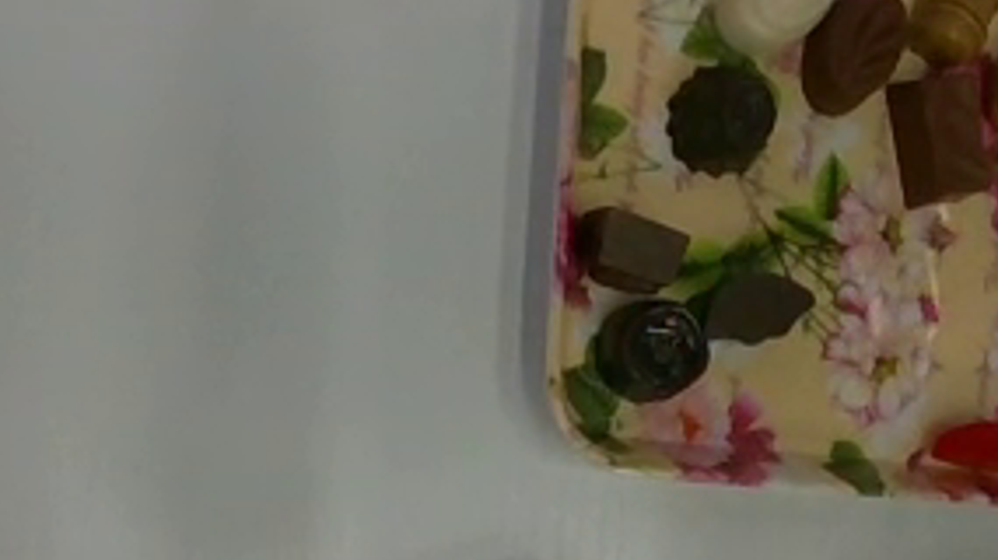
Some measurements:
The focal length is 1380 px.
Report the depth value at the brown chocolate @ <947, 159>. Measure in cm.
38.0 centimetres

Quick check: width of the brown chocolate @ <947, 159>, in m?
0.024 metres

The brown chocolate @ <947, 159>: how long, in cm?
3.4 centimetres

